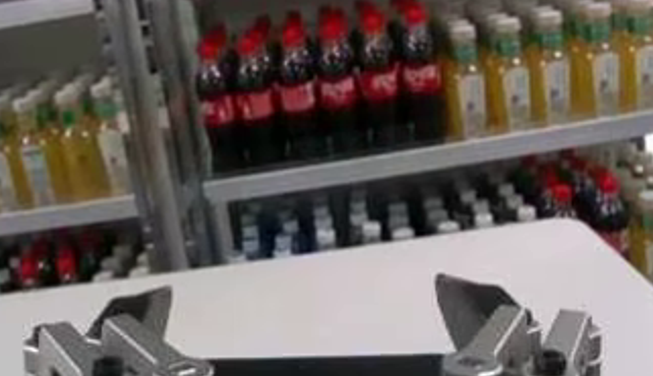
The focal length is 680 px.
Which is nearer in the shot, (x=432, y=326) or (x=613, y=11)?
(x=432, y=326)

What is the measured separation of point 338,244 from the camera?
1.233 m

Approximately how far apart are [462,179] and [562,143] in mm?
265

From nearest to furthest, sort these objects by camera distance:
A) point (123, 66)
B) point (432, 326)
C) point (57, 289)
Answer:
point (432, 326) → point (57, 289) → point (123, 66)

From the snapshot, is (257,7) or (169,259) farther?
(257,7)

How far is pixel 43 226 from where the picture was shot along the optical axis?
3.874 feet

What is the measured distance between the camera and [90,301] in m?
0.621

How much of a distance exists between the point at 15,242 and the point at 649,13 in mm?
1303

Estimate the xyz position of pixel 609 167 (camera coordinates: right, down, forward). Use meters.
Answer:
(0.547, -0.041, 1.338)

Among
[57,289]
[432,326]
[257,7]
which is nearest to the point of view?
[432,326]

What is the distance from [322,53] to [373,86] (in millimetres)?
102

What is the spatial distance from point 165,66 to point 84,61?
1.296ft

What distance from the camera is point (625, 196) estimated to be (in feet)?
4.044

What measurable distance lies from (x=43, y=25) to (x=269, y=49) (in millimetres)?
552

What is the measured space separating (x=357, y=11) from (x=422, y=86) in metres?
0.241

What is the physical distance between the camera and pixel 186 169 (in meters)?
1.139

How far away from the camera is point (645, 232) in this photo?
117.0 centimetres

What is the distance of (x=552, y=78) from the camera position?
1.132 meters

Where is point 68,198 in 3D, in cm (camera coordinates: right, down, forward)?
(-46.4, 1.8, 118.7)

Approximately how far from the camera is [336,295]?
0.570 metres

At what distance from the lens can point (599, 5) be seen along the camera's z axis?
44.13 inches

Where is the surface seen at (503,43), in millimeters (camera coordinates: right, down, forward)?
(291, -240, 1122)

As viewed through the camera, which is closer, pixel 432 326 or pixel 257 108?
pixel 432 326
